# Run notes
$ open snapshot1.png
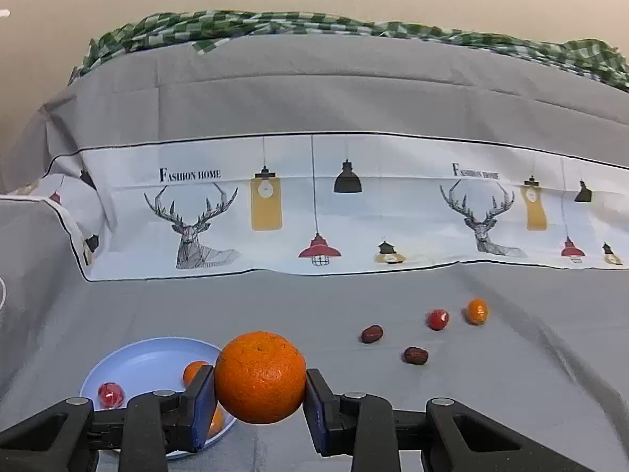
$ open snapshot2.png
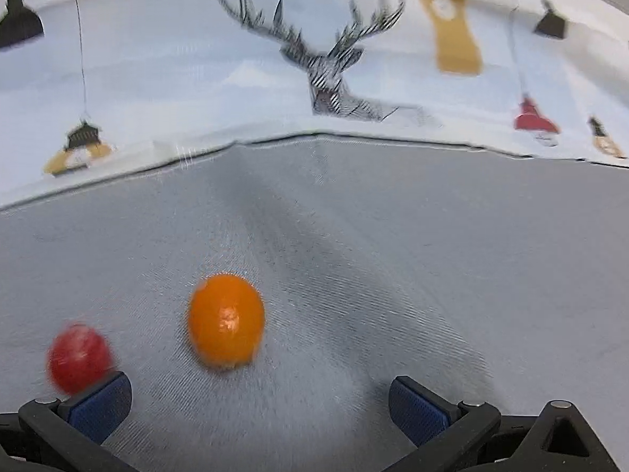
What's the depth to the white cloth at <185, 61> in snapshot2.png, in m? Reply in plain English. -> Around 0.320 m.
